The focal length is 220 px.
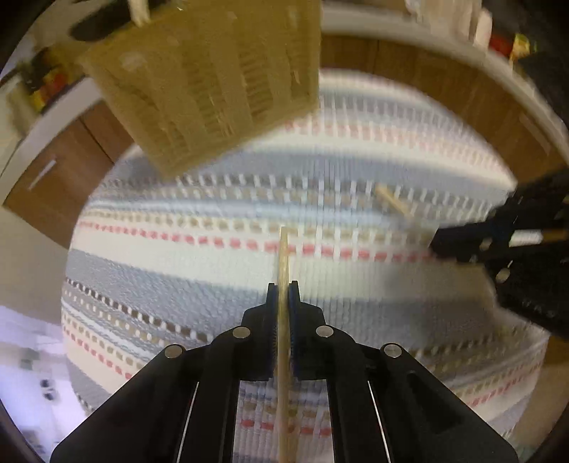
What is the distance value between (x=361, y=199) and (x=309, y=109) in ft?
0.374

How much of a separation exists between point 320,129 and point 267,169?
0.071 metres

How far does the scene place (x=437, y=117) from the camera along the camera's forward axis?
0.200 m

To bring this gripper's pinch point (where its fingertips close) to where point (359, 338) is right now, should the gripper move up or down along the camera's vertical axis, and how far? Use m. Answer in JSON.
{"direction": "down", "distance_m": 0.027}

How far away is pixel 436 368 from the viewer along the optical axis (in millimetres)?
100

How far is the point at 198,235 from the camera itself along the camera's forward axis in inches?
6.03

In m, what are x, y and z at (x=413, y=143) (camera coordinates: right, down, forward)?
(0.130, -0.093, 0.180)

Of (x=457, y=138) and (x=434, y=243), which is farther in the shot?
(x=457, y=138)

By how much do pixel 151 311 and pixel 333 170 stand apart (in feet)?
0.585

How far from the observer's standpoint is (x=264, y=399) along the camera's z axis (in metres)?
0.105

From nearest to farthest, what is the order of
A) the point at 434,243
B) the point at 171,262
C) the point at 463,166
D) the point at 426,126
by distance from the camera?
the point at 434,243 < the point at 171,262 < the point at 463,166 < the point at 426,126

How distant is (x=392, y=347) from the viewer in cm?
6.5

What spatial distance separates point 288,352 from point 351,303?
1.91 inches

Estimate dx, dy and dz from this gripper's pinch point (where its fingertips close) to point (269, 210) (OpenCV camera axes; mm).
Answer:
(-11, -53, 27)

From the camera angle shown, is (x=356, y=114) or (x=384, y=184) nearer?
(x=384, y=184)

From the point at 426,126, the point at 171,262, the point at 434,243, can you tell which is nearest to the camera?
the point at 434,243

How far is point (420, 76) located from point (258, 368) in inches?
25.53

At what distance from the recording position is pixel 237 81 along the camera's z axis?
5.31 inches

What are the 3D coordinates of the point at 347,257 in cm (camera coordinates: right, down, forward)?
(4.1, 1.4, 13.9)

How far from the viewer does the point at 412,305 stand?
0.121m

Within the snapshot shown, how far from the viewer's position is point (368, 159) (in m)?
0.172

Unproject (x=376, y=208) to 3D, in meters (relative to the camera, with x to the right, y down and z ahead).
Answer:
(0.069, -0.021, 0.152)

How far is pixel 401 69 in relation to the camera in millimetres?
345

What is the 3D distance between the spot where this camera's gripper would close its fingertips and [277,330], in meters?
0.023

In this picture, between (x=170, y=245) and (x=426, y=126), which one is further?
(x=426, y=126)

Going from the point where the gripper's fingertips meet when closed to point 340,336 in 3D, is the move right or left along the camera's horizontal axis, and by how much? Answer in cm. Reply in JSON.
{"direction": "right", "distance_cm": 2.1}

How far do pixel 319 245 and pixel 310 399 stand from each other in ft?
0.328
